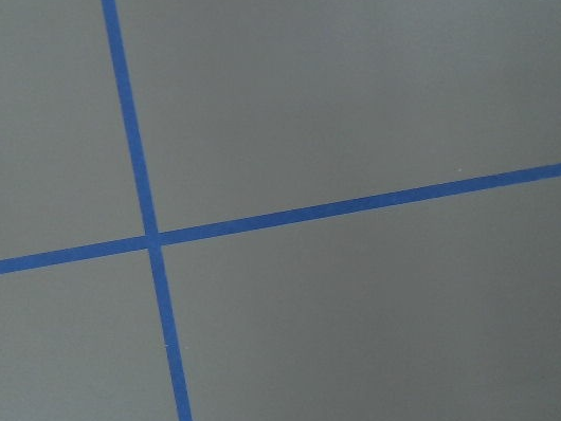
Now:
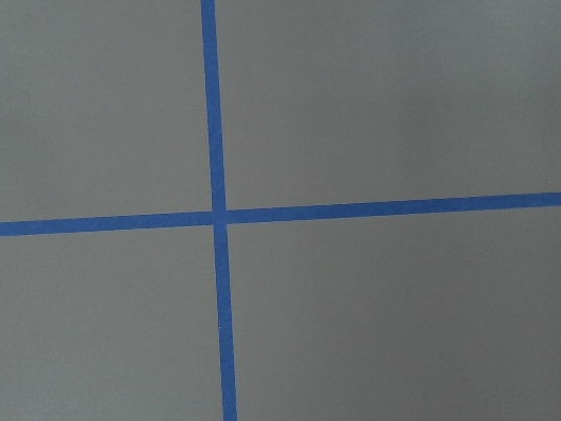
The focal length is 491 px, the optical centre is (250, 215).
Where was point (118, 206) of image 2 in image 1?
[52, 242]
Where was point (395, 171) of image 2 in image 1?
[315, 177]
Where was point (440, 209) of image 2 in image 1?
[361, 208]
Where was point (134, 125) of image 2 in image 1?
[59, 161]
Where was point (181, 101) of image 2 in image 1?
[102, 132]
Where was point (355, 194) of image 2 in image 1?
[280, 202]
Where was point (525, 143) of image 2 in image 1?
[433, 136]
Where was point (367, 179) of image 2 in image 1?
[290, 187]
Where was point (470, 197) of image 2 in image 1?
[388, 193]
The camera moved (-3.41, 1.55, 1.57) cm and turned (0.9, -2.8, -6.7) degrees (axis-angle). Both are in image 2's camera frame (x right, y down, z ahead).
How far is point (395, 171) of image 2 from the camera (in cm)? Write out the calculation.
Match in image 1: (315, 177)
Lens distortion: small
With the camera's turn undone = (315, 177) rotated by (-0.9, 2.8, 6.7) degrees = (343, 194)
Shift in x = 343 - 395 = -52 px
Pixels from centre = 343 - 250 = 93 px
Depth = (focal length * move right - pixels from centre * move ahead) / shift = (491 * (-3.41) - 93 * 1.57) / (-52) = (-1674.31 - 146.01) / (-52) = -1820.32 / (-52) = 35.0 cm
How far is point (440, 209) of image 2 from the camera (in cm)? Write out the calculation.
Match in image 1: (361, 208)
Lens distortion: small
With the camera's turn undone = (361, 208) rotated by (-0.9, 2.8, 6.7) degrees = (386, 230)
Shift in x = 386 - 440 = -54 px
Pixels from centre = 386 - 250 = 136 px
Depth = (focal length * move right - pixels from centre * move ahead) / shift = (491 * (-3.41) - 136 * 1.57) / (-54) = (-1674.31 - 213.52) / (-54) = -1887.83 / (-54) = 35.0 cm
